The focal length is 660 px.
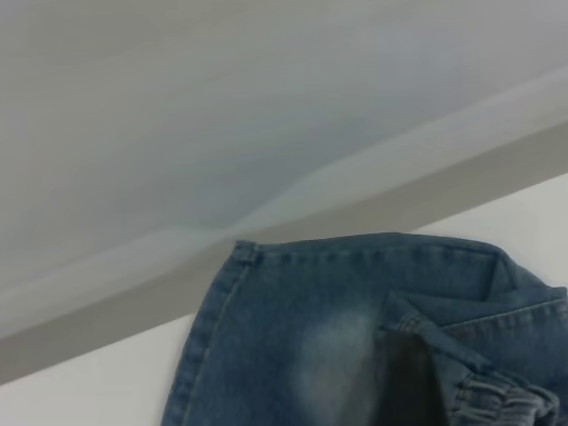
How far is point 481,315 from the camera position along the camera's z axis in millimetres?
467

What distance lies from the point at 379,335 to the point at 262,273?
0.098 metres

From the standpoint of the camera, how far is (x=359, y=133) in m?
0.529

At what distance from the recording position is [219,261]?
1.652 feet

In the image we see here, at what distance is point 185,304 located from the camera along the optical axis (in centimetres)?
49.1

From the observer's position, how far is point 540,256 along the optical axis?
1.610ft

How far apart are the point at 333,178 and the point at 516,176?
0.476 ft

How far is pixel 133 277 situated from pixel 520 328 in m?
0.284

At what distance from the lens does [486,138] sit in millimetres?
531

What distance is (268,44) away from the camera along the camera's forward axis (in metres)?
0.487

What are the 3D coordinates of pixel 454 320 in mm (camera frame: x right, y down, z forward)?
(121, 77, 465)

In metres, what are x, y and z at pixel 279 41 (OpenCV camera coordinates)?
(-0.003, -0.124, 0.487)

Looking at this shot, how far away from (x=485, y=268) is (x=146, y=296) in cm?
25.3

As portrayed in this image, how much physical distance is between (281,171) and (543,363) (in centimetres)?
23.8

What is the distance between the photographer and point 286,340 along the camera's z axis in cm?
47.7

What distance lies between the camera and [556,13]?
530 mm

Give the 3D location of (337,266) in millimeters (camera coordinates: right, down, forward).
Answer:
(40, 40, 493)

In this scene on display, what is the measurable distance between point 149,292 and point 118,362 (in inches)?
2.19
